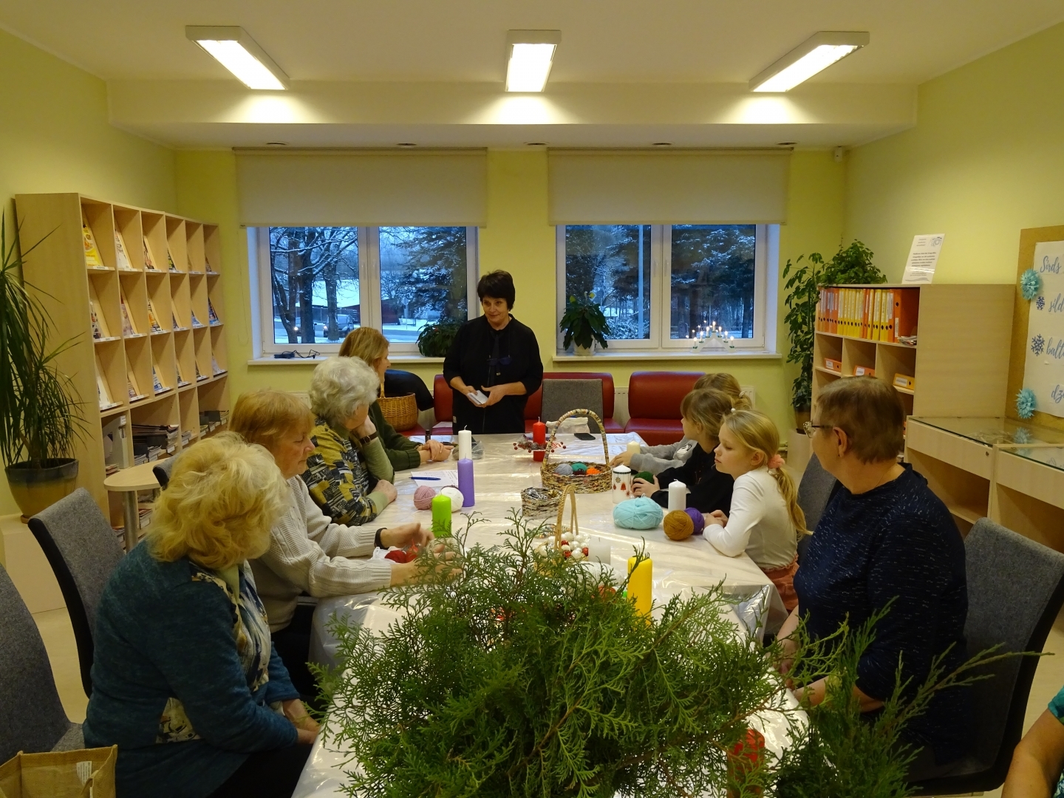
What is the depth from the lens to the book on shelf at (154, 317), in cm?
514.1
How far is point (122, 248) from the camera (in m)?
4.695
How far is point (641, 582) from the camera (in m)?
1.827
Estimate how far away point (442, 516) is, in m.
2.559
